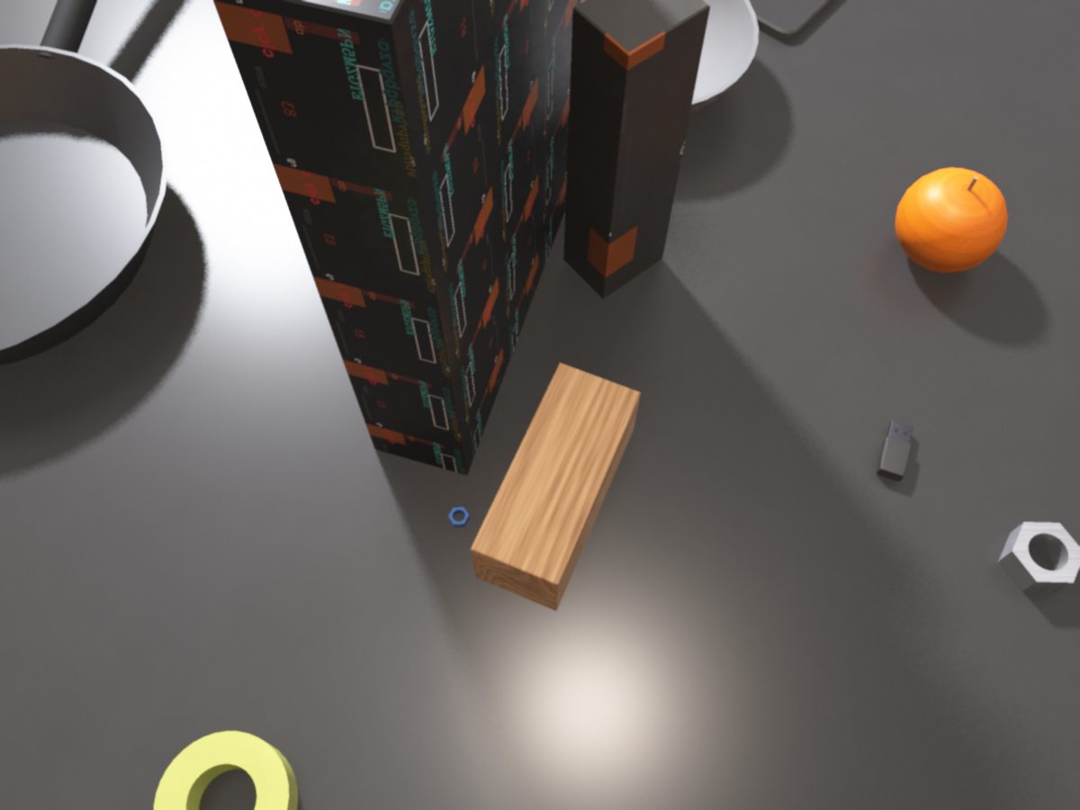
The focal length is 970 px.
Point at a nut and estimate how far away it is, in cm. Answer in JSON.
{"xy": [1053, 545], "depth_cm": 50.9}
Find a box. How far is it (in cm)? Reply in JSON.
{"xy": [627, 131], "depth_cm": 46.6}
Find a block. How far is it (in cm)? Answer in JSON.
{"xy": [555, 486], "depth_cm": 48.4}
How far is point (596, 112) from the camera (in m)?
0.470
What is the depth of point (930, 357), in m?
0.572
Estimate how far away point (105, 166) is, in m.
0.633
